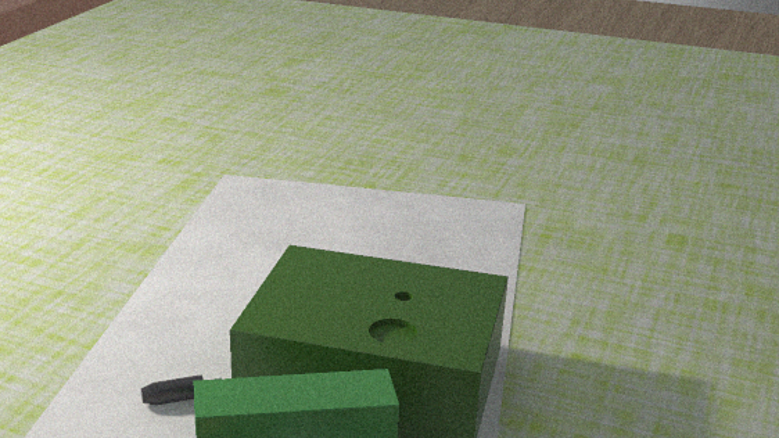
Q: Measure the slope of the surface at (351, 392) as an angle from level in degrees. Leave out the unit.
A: 0
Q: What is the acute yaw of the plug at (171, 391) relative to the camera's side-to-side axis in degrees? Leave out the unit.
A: 21
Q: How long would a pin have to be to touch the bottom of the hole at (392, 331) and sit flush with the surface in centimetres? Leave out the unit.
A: 0.4
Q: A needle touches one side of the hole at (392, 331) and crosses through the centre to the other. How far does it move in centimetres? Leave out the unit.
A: 2.4
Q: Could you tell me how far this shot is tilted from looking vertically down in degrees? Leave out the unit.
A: 64
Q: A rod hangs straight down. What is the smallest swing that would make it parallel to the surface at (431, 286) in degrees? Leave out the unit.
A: 90
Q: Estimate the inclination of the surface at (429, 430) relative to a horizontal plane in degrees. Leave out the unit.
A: 90
